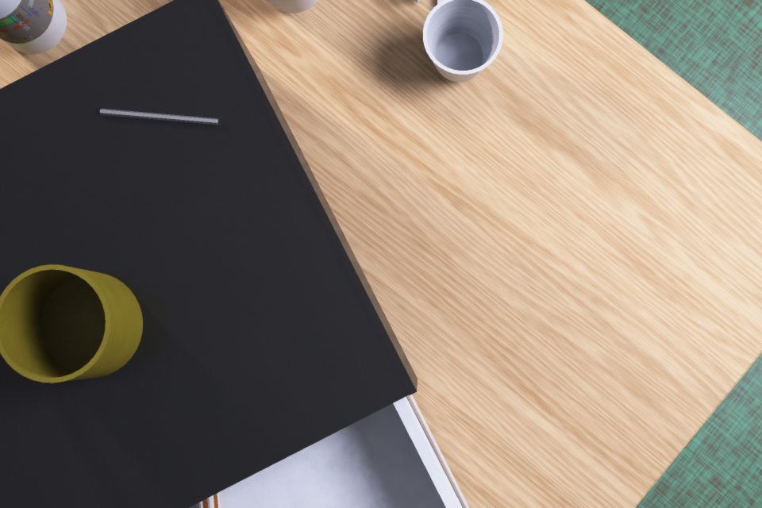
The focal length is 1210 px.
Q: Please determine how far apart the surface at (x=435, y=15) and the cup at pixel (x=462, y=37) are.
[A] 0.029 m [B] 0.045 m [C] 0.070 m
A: [C]
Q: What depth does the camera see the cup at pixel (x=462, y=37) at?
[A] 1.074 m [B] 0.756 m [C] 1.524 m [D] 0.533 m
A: [A]
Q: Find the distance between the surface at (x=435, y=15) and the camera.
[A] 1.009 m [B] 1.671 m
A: [A]
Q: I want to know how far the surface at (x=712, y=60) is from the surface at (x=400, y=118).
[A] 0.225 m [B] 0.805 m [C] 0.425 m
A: [B]
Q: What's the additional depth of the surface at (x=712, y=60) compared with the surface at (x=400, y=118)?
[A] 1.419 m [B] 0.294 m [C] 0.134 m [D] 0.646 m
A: [D]
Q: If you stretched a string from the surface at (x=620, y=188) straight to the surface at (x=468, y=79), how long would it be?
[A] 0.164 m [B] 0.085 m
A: [A]
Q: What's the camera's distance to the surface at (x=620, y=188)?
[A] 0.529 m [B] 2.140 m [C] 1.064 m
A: [C]
